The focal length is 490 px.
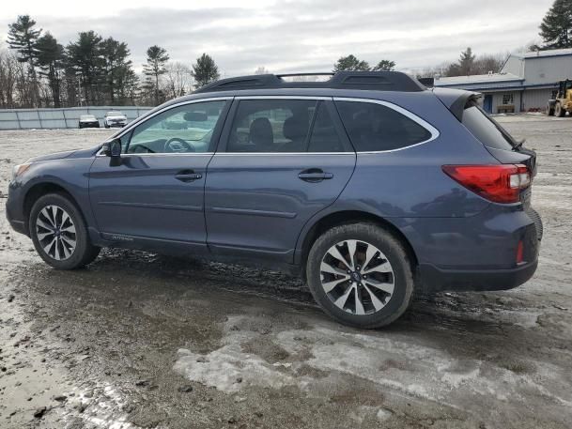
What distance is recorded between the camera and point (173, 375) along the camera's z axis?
10.3 ft

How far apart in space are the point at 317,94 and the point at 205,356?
2.17 metres

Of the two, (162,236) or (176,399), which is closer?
(176,399)

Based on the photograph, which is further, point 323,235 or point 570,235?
point 570,235

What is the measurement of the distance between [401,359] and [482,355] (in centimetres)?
56

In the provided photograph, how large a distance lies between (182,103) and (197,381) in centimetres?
255

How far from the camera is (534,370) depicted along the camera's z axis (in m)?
3.16

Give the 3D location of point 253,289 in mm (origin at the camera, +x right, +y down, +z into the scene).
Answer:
(-308, 702, 4627)

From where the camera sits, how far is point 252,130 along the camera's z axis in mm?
4162

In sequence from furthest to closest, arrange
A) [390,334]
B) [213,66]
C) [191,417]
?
[213,66]
[390,334]
[191,417]

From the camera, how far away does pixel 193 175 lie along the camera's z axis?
425 centimetres

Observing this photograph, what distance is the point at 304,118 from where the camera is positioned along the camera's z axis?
395 centimetres

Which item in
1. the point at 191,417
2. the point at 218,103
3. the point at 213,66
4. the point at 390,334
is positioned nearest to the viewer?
the point at 191,417

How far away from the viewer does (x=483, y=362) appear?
3.26 m

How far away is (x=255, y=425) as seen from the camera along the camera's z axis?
2.67m

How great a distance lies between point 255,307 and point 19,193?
9.62ft

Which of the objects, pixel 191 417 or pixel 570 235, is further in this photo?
pixel 570 235

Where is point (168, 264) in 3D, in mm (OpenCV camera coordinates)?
(-1279, 542, 5386)

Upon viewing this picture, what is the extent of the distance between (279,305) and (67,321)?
173 cm

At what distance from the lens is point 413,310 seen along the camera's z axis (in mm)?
4160

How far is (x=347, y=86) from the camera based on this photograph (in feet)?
12.9

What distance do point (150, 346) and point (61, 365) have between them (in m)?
0.58

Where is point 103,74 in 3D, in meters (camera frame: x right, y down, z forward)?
(-25.68, -19.73, 69.43)
